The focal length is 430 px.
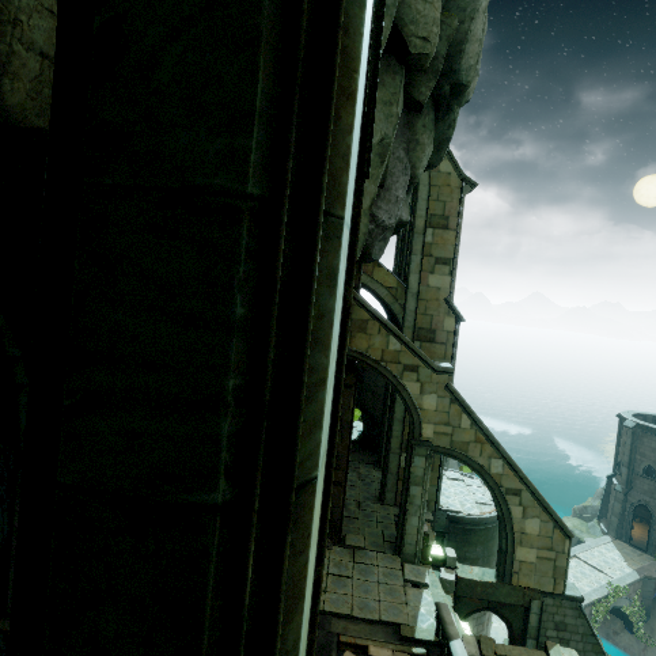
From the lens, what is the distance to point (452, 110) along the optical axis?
13566mm

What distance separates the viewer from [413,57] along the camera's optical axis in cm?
1074

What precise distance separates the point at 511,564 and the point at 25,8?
68.2ft

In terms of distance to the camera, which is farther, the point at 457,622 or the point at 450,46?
the point at 457,622

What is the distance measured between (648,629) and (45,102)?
149 ft

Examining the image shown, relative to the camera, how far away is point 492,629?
84.0 ft

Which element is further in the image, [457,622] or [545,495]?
[545,495]

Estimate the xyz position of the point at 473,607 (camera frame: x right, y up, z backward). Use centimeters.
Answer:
(555, -1060, -1730)

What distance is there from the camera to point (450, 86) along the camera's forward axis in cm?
1284

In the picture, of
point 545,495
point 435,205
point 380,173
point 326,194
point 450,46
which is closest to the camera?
point 326,194

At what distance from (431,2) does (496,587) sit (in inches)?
762

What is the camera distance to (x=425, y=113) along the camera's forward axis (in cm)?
1312

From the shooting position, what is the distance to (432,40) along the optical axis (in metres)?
10.5

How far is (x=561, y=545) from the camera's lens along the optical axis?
16721 millimetres

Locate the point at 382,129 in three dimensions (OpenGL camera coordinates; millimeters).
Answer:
(1415, 5163, -10974)

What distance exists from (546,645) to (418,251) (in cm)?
1479

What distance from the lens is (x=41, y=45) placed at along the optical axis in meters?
6.60

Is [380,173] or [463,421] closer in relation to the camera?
[380,173]

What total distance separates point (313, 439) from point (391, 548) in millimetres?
18651

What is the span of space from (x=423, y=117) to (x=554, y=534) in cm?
1561

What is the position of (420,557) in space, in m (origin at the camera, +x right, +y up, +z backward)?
(3.56, -8.76, -17.31)

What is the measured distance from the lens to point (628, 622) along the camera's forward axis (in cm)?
3257

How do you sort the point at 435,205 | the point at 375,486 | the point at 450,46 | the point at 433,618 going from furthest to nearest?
the point at 375,486, the point at 435,205, the point at 433,618, the point at 450,46
